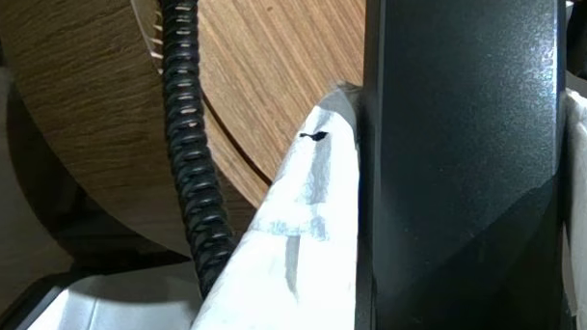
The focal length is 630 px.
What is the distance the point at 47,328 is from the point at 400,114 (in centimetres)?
53.9

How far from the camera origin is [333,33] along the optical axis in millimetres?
368

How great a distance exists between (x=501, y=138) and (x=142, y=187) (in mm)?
284

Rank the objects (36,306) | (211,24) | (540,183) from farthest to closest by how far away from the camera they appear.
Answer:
(36,306) > (211,24) > (540,183)

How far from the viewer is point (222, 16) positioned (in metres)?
0.32

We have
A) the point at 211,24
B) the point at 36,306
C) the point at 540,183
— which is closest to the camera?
the point at 540,183

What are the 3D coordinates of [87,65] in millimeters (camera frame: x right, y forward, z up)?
(-98, 326, 49)

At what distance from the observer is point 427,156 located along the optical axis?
97 mm

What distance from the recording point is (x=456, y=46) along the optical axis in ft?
0.32

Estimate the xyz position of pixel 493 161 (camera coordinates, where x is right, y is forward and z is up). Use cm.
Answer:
(3.1, 9.5, 0.0)

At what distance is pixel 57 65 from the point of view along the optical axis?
0.35 meters

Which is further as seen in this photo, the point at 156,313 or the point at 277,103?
the point at 156,313

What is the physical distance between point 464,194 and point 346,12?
11.63 inches

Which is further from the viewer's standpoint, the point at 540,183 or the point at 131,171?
the point at 131,171

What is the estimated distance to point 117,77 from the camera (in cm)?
31.2

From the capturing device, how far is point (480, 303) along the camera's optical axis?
9.4cm

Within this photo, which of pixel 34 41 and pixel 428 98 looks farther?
pixel 34 41

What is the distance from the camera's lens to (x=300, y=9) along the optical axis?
351mm

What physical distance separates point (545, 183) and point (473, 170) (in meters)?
0.01

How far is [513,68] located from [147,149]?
254 mm

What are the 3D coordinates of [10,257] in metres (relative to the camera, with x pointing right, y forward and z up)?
(-0.334, 0.832, -0.110)

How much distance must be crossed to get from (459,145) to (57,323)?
21.54 inches

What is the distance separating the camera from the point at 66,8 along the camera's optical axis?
0.33 m
